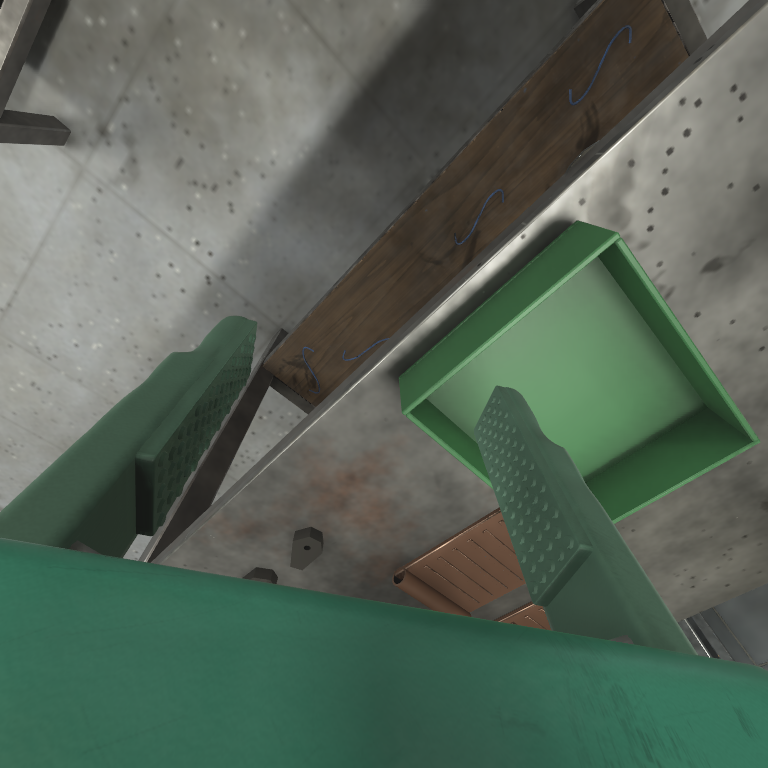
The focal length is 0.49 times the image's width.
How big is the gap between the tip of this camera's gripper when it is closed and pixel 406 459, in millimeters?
215

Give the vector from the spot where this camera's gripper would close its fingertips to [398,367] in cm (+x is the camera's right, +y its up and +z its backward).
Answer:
(1.5, 1.0, -15.8)

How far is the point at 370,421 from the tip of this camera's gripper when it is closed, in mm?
185

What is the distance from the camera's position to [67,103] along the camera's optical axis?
0.914 m

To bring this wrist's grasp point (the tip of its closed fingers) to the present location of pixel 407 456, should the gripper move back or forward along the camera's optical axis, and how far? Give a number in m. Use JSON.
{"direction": "forward", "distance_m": 0.201}

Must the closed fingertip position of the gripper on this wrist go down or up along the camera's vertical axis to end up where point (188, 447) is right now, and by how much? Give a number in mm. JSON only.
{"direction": "down", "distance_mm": 17}

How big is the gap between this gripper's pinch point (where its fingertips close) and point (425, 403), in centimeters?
16.1

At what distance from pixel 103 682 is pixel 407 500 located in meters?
0.353

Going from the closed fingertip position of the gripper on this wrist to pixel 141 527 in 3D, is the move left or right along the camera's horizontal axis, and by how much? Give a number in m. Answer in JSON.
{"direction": "left", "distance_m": 0.045}

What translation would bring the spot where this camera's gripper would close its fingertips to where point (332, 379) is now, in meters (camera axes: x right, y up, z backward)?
(-0.125, 0.008, -0.846)

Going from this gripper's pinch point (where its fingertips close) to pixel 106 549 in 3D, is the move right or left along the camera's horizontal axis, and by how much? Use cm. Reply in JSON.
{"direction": "left", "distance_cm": 4.4}

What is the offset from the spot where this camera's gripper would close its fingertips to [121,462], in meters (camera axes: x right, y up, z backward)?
(-0.041, -0.016, 0.079)

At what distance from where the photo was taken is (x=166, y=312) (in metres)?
1.162

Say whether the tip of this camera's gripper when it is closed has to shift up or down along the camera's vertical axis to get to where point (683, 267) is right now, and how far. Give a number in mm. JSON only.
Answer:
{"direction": "up", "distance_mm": 76}

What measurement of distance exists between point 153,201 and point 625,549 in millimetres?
1238

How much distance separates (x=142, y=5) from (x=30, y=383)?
1102 millimetres

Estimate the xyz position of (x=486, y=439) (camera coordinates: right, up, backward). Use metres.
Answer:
(0.036, -0.020, -0.141)

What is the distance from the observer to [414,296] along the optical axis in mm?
890

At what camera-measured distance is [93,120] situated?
36.65 inches

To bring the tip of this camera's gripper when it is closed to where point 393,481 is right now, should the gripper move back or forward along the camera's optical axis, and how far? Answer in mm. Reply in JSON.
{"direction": "forward", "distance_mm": 215}
